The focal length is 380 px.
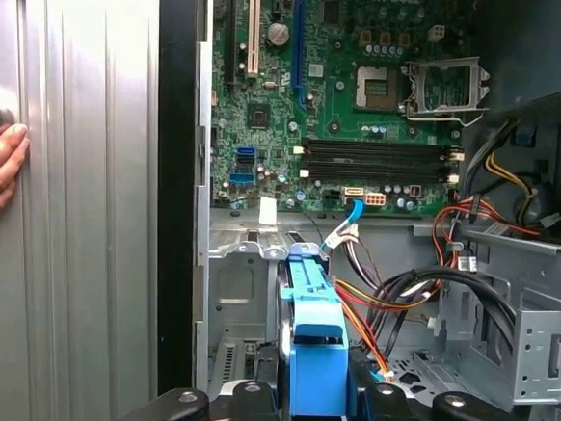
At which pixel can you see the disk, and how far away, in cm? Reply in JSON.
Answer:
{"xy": [316, 344], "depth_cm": 13.5}

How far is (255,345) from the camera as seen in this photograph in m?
0.369

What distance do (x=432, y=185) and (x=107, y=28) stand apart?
0.342 m

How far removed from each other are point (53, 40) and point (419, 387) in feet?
1.512

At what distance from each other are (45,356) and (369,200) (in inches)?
13.80

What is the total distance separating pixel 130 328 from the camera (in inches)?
14.66

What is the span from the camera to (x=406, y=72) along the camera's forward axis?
1.182ft

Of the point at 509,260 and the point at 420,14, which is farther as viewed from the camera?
the point at 420,14

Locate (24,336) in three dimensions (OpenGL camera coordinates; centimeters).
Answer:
(-25.1, -12.4, -36.4)

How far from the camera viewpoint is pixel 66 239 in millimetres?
365

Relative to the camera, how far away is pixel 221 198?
35.6 centimetres

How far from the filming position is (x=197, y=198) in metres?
0.206

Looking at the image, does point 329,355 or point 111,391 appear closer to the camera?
point 329,355

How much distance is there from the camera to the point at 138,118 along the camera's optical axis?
0.363 m

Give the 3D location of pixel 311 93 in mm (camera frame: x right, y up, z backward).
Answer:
(29, 107, -355)

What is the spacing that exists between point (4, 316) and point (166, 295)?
0.268m

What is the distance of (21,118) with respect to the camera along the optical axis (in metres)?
0.357

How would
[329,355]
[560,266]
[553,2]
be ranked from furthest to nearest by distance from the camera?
1. [553,2]
2. [560,266]
3. [329,355]
